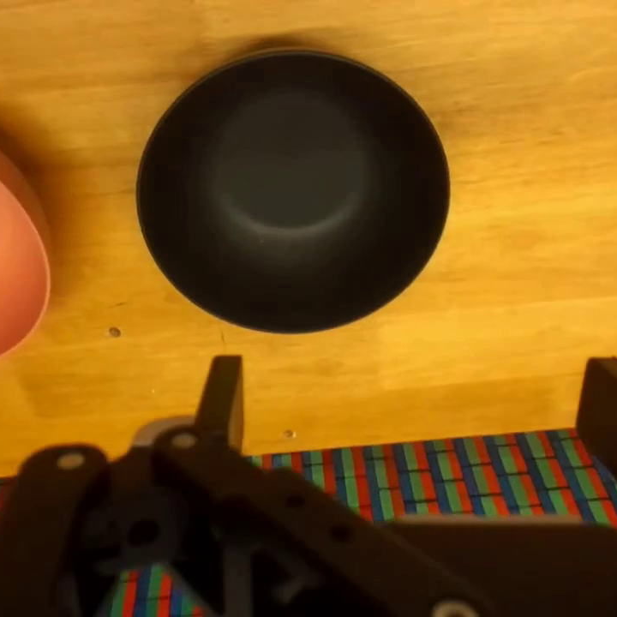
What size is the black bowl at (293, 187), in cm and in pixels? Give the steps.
Actual size ≈ 17.1 cm
Edge pixels: (137, 191), (448, 191)
Size in the image = 448 − 137 = 311 px
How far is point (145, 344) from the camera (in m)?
0.483
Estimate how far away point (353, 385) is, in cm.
51.8
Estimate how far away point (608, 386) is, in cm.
14.6
